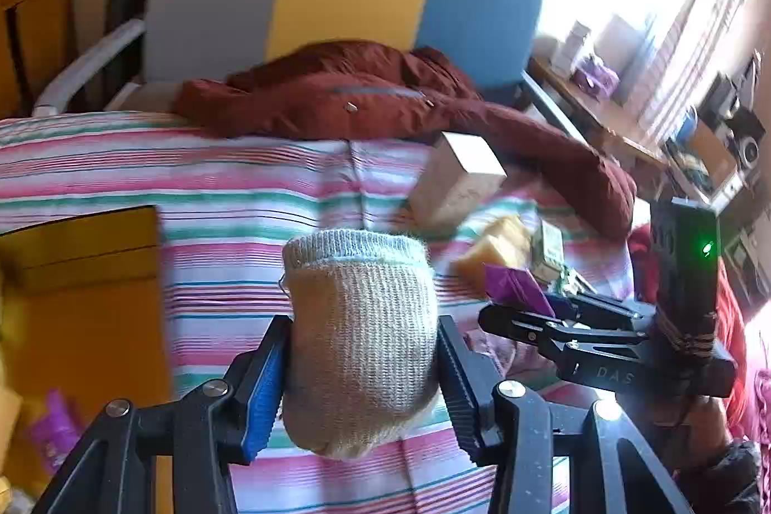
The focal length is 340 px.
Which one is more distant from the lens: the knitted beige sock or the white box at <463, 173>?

white box

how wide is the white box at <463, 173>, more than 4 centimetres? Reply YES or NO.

YES

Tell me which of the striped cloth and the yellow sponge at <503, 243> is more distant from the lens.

yellow sponge

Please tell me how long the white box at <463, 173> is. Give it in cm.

10.2

